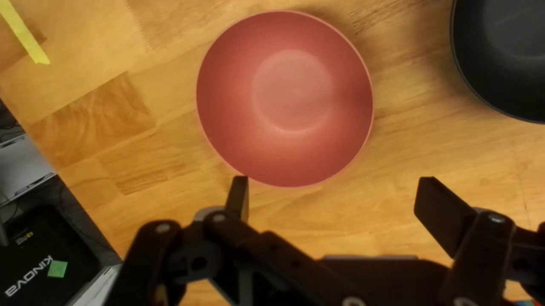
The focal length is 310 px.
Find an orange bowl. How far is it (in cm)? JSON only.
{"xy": [284, 94], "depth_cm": 36.4}
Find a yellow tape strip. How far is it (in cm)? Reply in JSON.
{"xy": [32, 52], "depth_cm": 42.8}
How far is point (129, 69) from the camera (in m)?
0.403
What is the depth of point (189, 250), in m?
0.110
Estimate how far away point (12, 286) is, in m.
1.569
